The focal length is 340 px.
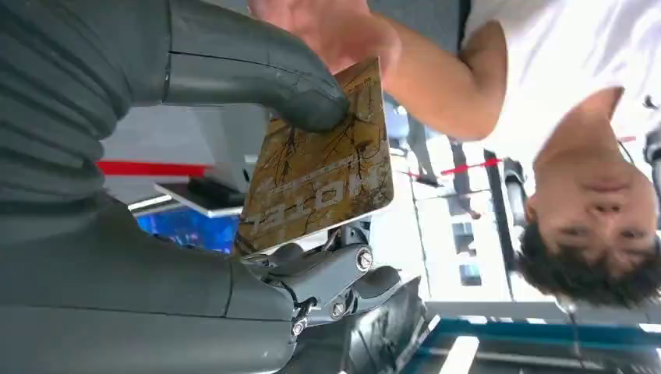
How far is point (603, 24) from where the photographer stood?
487mm

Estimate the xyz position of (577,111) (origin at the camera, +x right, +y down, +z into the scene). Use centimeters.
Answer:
(39.3, -12.4, 53.1)

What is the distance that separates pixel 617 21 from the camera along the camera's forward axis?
1.596 ft

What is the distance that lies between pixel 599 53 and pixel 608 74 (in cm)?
3.8

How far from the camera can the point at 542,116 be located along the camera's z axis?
0.536 meters

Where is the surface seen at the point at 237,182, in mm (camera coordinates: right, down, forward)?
(-329, -23, 1184)

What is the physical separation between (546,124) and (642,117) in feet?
0.535

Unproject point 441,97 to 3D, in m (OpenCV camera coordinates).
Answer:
(0.167, -0.139, 0.510)

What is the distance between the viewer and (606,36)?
0.490 meters

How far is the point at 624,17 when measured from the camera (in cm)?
48.6

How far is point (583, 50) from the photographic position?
496 millimetres

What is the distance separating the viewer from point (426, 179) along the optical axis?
353.0 cm

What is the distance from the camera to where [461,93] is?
20.30 inches

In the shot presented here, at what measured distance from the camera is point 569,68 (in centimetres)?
50.5
